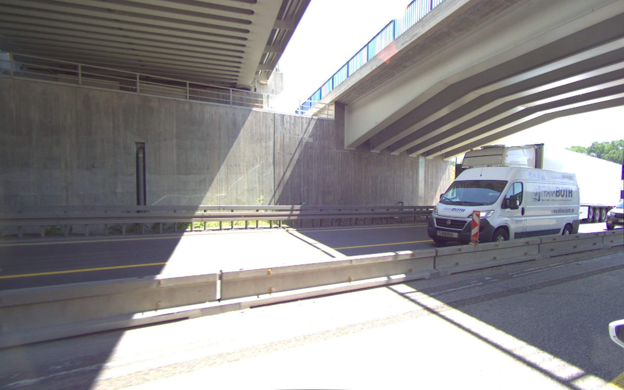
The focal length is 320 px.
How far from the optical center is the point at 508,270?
6.50 metres

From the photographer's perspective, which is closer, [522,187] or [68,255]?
[68,255]

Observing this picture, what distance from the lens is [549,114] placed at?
17387 mm

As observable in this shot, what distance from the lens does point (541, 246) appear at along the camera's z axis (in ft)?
27.5

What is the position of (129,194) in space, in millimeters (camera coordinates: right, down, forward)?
(-8516, -109, 14707)

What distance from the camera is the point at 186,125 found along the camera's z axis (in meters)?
15.9

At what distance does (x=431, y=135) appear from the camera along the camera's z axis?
21.8m

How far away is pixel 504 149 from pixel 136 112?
16958 millimetres

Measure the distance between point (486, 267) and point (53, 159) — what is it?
16.1 m

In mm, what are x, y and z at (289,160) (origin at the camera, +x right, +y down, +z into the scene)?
(-1459, -2118, 18916)

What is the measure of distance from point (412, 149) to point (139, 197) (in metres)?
17.9

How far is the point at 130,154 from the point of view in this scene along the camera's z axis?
14.7 m

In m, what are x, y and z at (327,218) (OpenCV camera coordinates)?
(0.66, 1.04, 16.13)

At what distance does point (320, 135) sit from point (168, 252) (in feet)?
46.1

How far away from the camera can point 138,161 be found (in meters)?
14.9

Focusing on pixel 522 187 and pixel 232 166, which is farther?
pixel 232 166

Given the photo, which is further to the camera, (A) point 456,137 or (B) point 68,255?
(A) point 456,137

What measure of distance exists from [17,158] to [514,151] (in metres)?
21.2

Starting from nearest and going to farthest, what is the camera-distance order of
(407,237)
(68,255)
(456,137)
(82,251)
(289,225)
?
(68,255) < (82,251) < (407,237) < (289,225) < (456,137)

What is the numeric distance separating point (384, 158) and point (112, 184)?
16577 mm

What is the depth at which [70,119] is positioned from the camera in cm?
1346

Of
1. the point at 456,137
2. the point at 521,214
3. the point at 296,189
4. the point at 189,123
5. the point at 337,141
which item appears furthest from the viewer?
the point at 456,137

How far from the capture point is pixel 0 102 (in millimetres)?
12324
